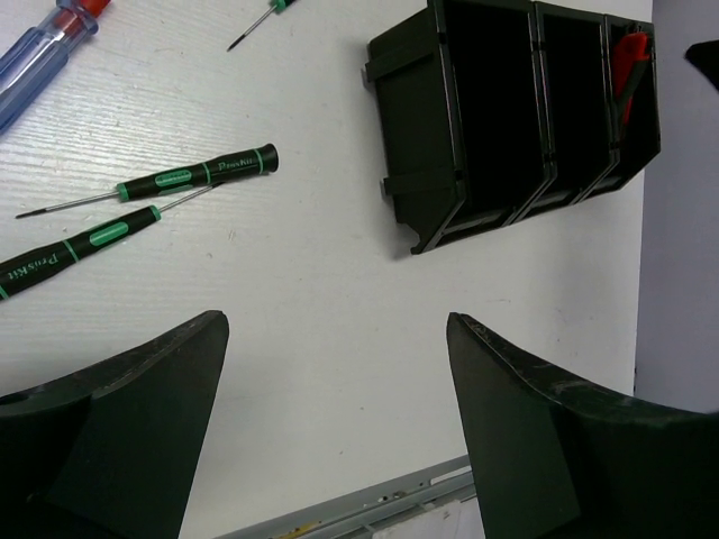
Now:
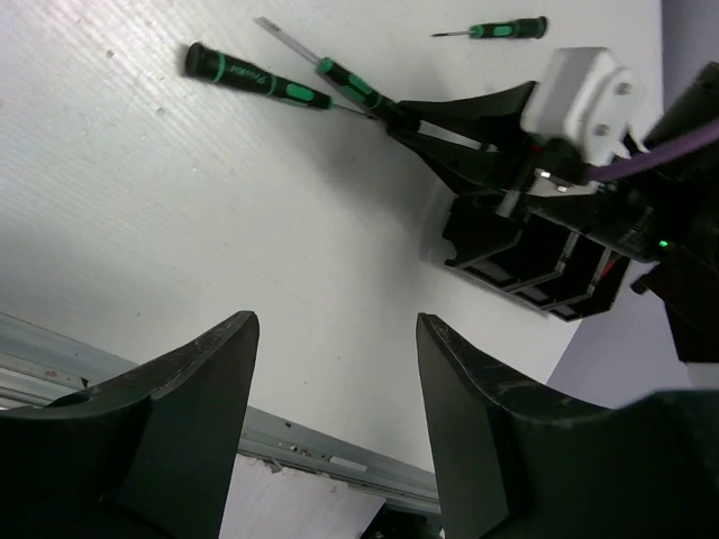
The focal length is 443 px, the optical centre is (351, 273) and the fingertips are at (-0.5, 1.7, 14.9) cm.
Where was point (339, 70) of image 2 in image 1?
[141, 185]
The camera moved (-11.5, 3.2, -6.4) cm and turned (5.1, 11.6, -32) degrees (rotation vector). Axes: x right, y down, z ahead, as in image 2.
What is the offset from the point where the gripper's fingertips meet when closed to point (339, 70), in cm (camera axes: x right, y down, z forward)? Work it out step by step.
In image 1: (141, 185)
Lens distortion: small
With the camera's turn undone = (141, 185) rotated by (-5.1, -11.6, 32) degrees = (109, 85)
Parallax in x = 109 − 339 = -230 px
Pixels from centre = 109 − 351 = -242 px
Depth = (focal length × move right − pixels from centre × move ahead) ÷ parallax = (443 × (-11.5) − (-242) × (-6.4)) ÷ (-230) = (-5094.5 − 1548.8) ÷ (-230) = -6643.3 ÷ (-230) = 28.9 cm
Right of the camera ≈ -0.7 cm
Down from the camera ≈ -13.4 cm
Offset = (right, down, depth) − fingertips = (-0.7, -13.4, 28.9) − (-0.5, 1.7, 14.9) = (-0.2, -15.1, 14.0) cm
Would closing now pinch that exact spot? no
